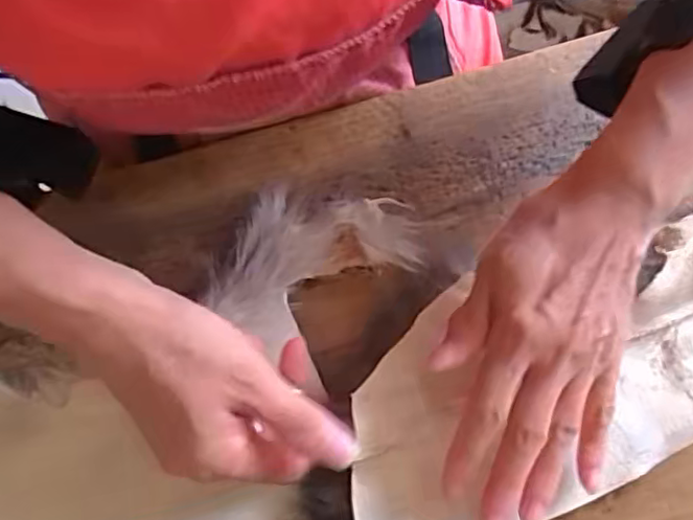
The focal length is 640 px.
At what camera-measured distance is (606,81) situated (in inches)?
13.26

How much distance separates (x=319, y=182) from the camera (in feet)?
1.37

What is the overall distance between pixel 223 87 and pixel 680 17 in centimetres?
21.8

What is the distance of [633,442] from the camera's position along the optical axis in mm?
327

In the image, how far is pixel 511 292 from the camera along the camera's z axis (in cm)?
29.4

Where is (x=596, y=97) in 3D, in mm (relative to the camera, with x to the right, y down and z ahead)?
(143, -93, 348)

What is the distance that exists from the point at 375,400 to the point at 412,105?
0.20m

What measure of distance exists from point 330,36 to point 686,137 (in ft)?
0.56

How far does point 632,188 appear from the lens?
282 millimetres

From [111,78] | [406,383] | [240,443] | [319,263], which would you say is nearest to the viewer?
[111,78]

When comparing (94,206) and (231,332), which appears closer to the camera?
(231,332)

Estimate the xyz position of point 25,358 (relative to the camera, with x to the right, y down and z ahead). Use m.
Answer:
(-0.178, 0.056, 0.406)

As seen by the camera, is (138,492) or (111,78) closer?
(111,78)

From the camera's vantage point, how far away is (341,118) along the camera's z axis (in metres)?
0.43

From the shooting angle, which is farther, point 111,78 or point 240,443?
point 240,443

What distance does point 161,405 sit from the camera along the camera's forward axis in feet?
0.99

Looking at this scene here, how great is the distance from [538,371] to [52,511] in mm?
266

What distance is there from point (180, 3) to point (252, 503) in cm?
24.6

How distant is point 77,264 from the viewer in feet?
1.02

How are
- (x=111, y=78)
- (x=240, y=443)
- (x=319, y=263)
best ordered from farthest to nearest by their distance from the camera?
(x=319, y=263) → (x=240, y=443) → (x=111, y=78)

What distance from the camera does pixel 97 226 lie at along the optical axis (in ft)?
1.39

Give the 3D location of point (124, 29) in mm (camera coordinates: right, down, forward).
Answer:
(-75, -81, 243)

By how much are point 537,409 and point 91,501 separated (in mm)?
240
